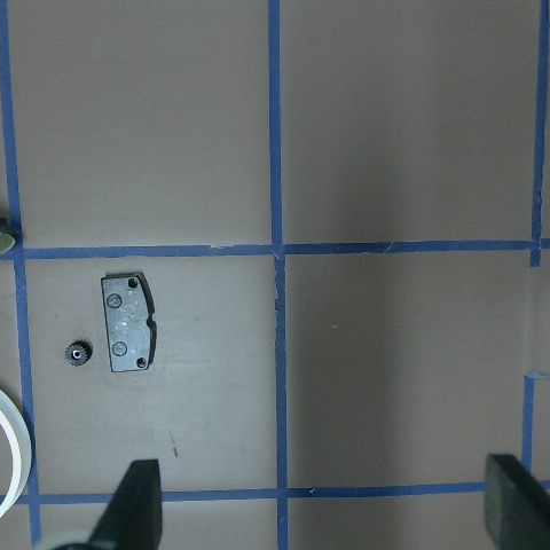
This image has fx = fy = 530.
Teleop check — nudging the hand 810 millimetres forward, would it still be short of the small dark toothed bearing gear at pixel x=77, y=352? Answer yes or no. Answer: No.
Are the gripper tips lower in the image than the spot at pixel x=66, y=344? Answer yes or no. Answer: Yes.
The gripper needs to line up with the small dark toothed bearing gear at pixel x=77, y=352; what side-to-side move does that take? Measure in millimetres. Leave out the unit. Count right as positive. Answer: -202
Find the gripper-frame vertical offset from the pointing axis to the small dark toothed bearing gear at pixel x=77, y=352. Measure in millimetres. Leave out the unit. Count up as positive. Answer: -50
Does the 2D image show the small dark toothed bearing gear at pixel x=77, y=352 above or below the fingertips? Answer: Above.
